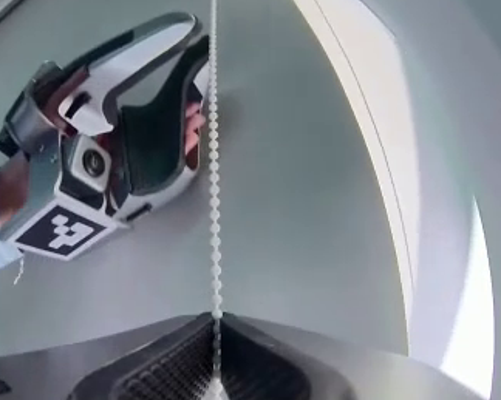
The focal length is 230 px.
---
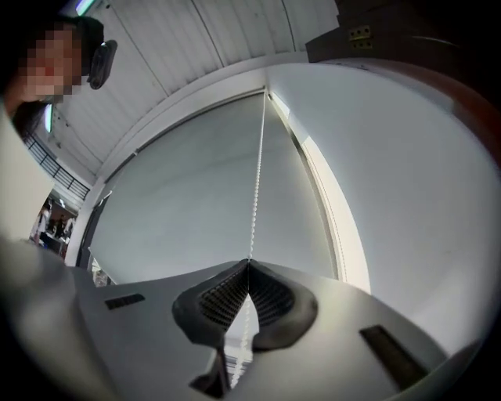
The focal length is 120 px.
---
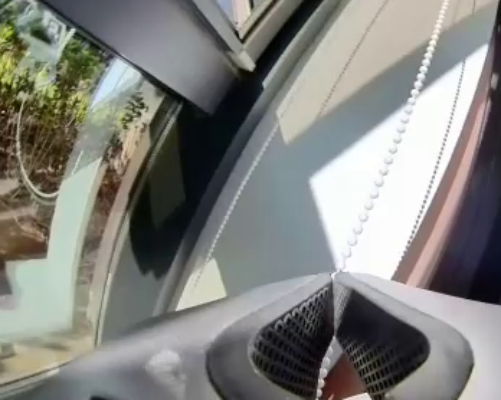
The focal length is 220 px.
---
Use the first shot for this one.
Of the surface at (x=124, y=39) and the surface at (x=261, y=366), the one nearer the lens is the surface at (x=261, y=366).
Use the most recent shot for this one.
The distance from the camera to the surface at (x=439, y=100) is 182 millimetres.
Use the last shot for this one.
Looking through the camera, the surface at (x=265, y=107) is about 285 millimetres away.
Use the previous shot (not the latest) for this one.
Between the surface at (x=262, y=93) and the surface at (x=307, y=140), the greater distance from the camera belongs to the surface at (x=262, y=93).
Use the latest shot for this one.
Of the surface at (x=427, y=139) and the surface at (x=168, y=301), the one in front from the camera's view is the surface at (x=427, y=139).
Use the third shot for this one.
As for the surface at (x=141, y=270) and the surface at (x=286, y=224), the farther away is the surface at (x=141, y=270).
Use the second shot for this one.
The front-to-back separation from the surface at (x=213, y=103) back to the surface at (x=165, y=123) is 135 millimetres.
